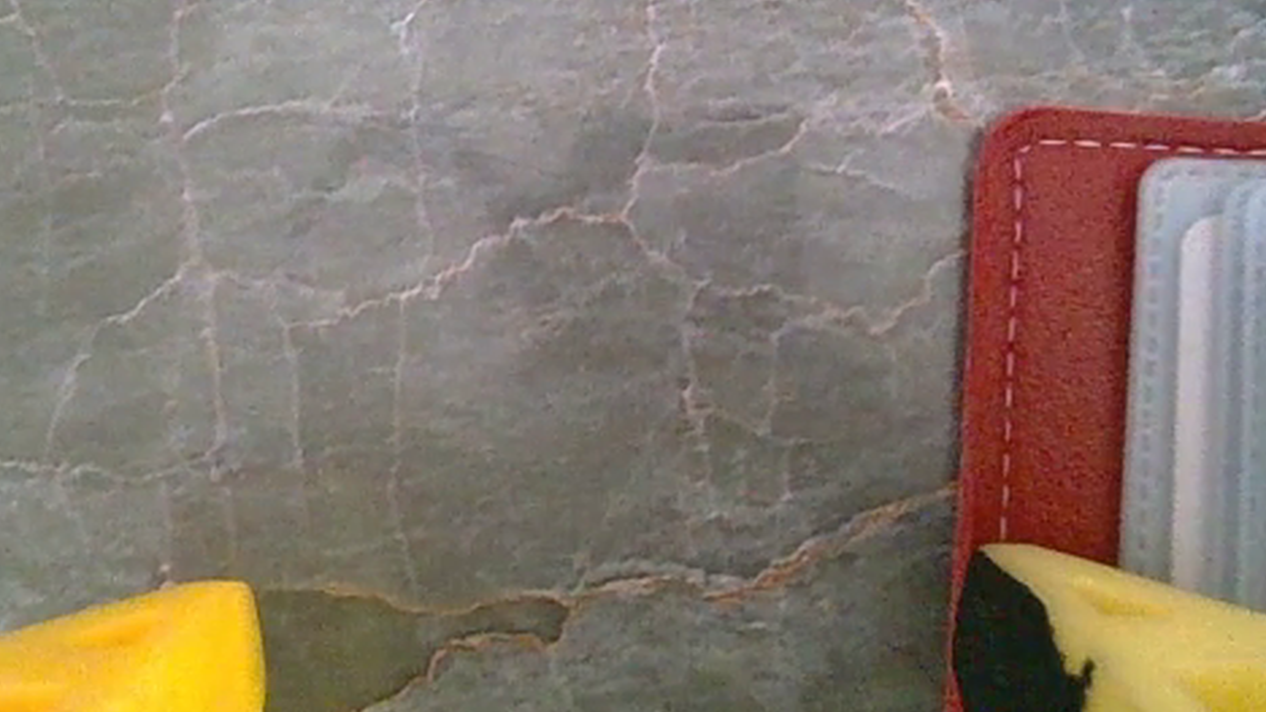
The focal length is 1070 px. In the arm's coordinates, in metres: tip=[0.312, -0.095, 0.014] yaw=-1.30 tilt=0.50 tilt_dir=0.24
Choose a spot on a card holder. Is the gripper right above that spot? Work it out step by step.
Card holder: pixel (1059, 169)
Where the gripper would land: (606, 587)
Error right in the picture: about 0.043 m
Error up in the picture: about 0.038 m
Picture right, in the arm's axes = (cos(yaw), sin(yaw)) = (cos(-1.30), sin(-1.30)) = (0.267, -0.964)
Picture up, in the arm's axes = (-sin(yaw), cos(yaw)) = (0.964, 0.267)
Move = error right * picture right + error up * picture up = 0.043 * (0.267, -0.964) + 0.038 * (0.964, 0.267) = (0.048, -0.031) m
New position = tip + move = (0.312, -0.095) + (0.048, -0.031) = (0.360, -0.126) m
Distance to move = sqrt(0.048^2 + (-0.031)^2) = 0.057 m
Lined up (within 0.02 m)? 0.057 >= 0.02, so no
